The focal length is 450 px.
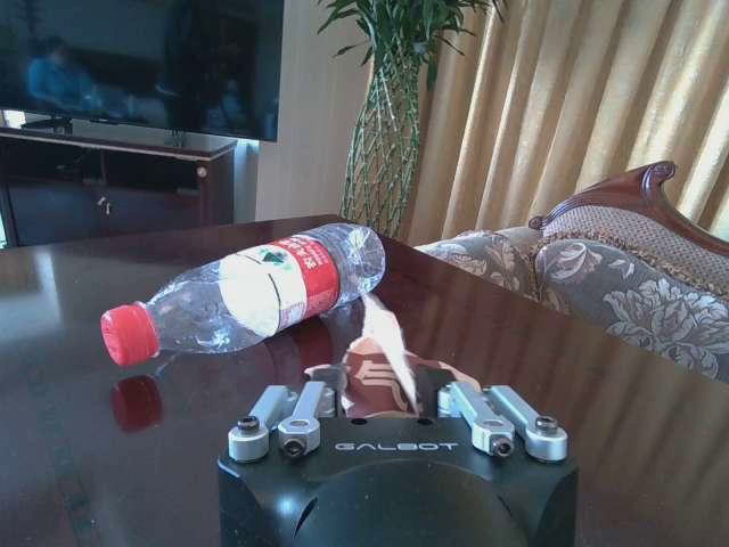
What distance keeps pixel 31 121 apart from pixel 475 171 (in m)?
2.12

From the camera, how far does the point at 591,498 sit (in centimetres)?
20.2

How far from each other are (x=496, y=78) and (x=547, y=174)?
0.55 metres

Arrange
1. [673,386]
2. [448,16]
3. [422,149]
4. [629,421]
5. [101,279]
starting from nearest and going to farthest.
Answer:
[629,421], [673,386], [101,279], [448,16], [422,149]

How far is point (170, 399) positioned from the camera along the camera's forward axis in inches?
9.20

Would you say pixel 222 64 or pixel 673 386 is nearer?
pixel 673 386

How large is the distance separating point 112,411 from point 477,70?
240.4 cm

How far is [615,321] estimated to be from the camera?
115.6 centimetres

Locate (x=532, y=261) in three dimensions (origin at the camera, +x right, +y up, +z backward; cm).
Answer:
(51.7, 4.4, -133.3)

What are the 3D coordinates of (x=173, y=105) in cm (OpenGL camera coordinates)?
(-83.5, 76.7, -198.5)

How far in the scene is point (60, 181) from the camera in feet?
6.25

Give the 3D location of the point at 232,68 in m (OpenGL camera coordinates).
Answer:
(-0.572, 0.934, -1.995)

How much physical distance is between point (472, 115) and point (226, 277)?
2.25 metres

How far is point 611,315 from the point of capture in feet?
3.82

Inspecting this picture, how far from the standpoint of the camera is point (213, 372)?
260 millimetres

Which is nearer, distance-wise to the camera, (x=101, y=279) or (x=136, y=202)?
(x=101, y=279)

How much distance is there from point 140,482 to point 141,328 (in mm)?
83

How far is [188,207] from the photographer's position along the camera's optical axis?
81.46 inches

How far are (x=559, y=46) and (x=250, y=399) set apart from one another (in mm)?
2221

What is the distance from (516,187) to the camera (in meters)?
2.21

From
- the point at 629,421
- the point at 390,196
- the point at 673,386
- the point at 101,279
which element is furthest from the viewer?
the point at 390,196

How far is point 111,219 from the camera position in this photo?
6.595ft

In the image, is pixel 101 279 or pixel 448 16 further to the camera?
pixel 448 16
